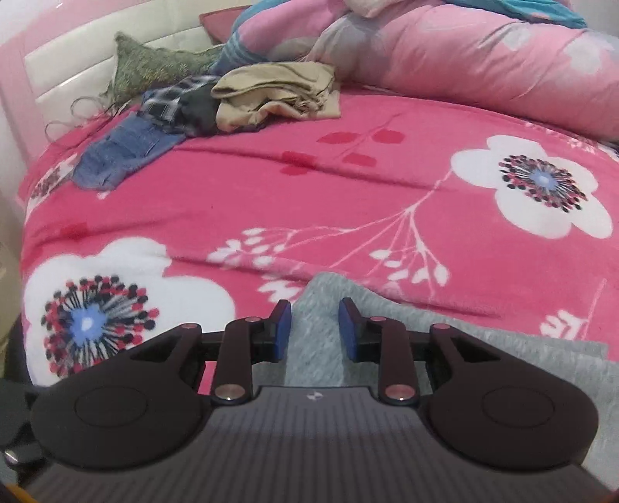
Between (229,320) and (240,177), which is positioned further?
(240,177)

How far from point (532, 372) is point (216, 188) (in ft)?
1.13

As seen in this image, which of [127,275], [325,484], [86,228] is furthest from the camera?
[86,228]

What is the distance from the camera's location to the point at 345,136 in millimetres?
415

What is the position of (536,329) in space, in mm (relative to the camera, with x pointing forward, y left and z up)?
(166, -169, -70)

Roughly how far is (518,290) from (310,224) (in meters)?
0.20

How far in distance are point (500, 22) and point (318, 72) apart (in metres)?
0.41

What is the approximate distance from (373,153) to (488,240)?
0.19m

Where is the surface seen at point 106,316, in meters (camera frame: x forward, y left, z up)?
(0.194, 0.178, -0.067)

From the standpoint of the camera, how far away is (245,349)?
0.245ft

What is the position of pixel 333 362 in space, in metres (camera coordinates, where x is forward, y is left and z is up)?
(0.121, -0.008, -0.055)

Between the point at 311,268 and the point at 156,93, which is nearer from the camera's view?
the point at 311,268

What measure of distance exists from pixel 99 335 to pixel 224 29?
1345mm

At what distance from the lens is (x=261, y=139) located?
426 mm

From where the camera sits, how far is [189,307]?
20.8 cm

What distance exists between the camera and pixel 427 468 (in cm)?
3.5

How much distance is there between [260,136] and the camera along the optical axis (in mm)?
433

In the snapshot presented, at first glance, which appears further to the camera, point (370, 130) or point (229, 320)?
point (370, 130)

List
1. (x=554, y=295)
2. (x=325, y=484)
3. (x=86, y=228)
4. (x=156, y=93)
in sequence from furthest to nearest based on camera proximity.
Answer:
(x=156, y=93)
(x=86, y=228)
(x=554, y=295)
(x=325, y=484)

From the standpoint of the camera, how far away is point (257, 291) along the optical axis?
21.7cm

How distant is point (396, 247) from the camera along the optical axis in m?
0.24

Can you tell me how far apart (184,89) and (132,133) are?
15.6cm

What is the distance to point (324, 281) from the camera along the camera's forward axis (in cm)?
15.7
